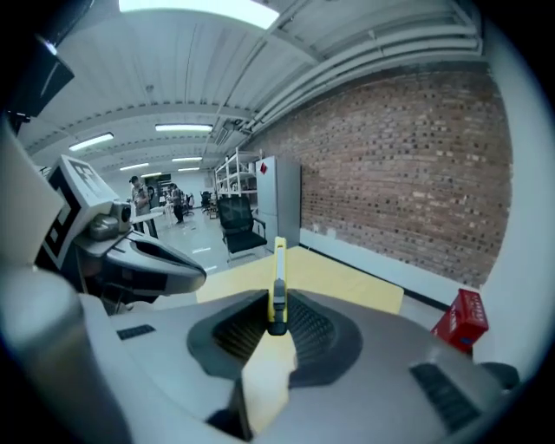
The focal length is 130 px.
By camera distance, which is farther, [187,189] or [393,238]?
[187,189]

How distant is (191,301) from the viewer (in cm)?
112.2

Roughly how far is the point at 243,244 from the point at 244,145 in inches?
133.10

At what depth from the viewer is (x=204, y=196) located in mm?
4802

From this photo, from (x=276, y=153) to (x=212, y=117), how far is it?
5.786ft

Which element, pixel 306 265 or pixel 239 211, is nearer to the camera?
pixel 306 265

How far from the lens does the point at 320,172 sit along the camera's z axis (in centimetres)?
176.9

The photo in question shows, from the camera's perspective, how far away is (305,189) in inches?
80.87

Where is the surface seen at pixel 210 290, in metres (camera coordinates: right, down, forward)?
(-0.255, 0.239, 0.418)

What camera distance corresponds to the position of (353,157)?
134.0cm

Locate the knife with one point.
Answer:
(277, 283)

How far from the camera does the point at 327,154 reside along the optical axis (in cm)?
160.9

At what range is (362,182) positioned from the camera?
1329mm

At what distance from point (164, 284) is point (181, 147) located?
17.793 feet

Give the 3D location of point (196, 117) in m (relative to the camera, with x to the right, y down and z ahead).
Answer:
(-1.847, -2.370, 2.116)

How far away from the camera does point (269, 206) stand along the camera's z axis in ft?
6.37

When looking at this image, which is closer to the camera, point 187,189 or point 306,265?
point 306,265

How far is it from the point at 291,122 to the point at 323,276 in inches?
96.67
